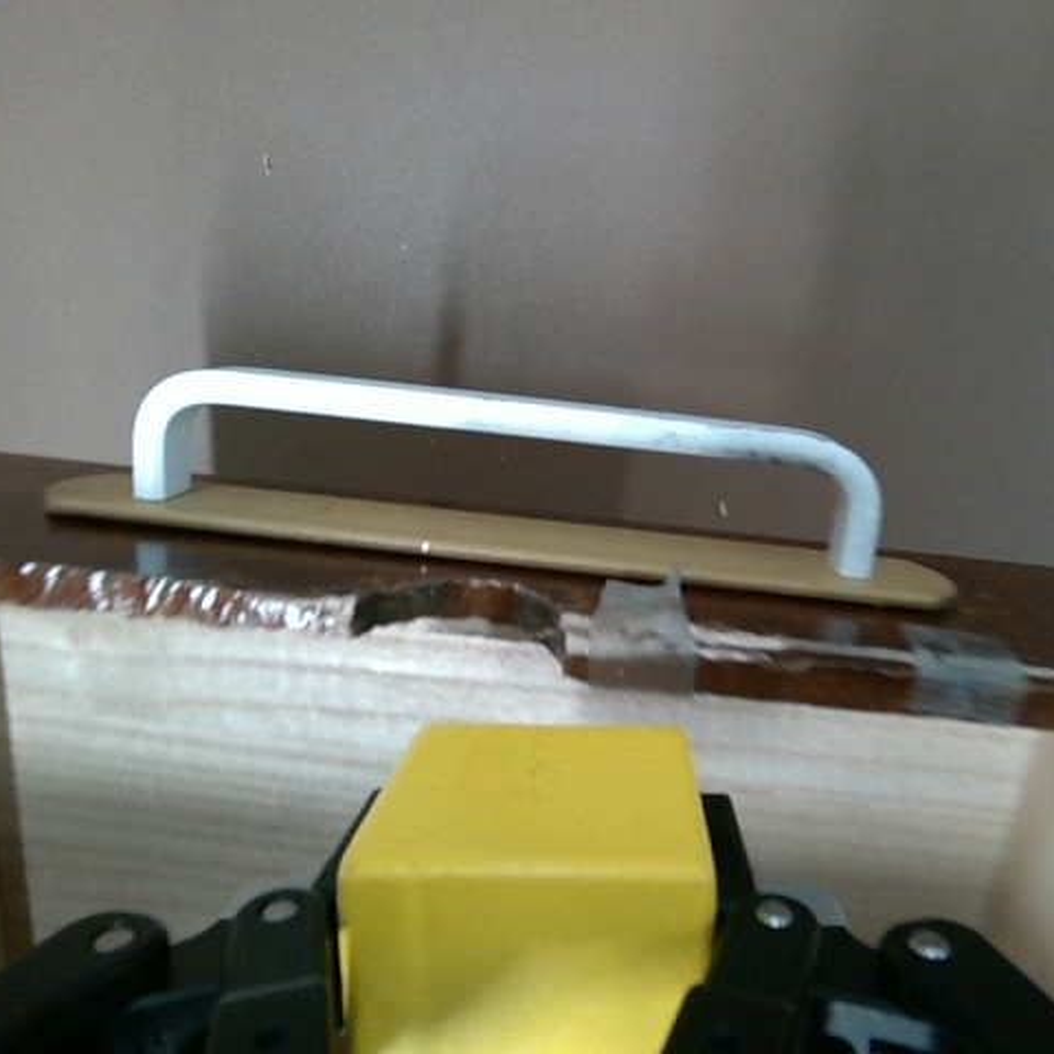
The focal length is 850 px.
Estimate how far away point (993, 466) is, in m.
0.34
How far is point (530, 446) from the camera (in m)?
0.34
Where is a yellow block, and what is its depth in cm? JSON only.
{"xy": [530, 899], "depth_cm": 11.1}
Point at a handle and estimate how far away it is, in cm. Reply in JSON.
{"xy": [163, 418], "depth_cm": 18.8}
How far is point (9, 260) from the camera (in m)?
0.32
